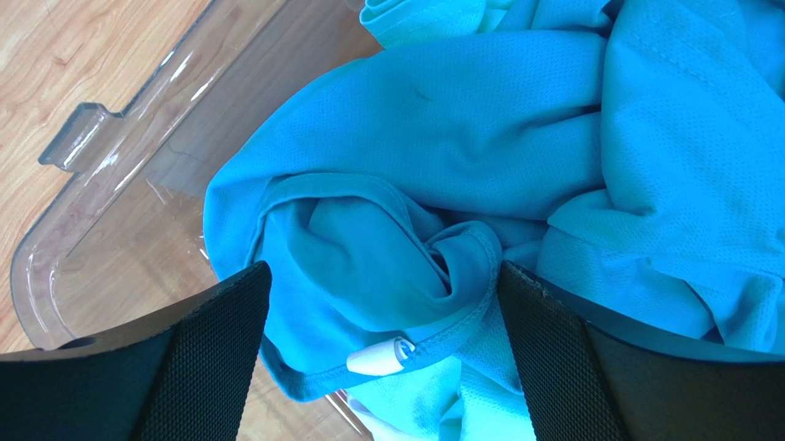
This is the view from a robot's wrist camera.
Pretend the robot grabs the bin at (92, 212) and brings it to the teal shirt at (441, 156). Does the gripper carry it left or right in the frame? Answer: Right.
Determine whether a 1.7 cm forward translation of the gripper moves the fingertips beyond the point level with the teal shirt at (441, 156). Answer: No.
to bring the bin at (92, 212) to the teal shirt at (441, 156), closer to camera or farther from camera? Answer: Closer.
